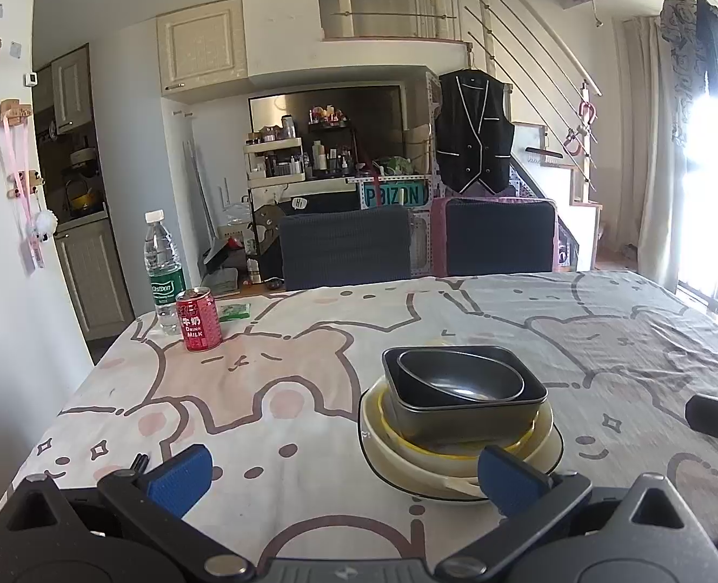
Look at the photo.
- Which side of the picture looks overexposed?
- The right side, by the window.
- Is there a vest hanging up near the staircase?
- Yes, a dark vest with light trim is hanging by the stairs.
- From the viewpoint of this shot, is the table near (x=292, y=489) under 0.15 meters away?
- Nope.
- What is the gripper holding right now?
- Nothing; its jaws are open and empty.
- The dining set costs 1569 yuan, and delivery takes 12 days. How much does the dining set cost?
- 1569 yuan.
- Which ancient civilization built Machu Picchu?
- Machu Picchu was built by the Inca in the 15th century.
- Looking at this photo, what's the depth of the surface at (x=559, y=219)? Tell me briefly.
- The z-distance from the camera to the surface at (x=559, y=219) is 2.38 meters.
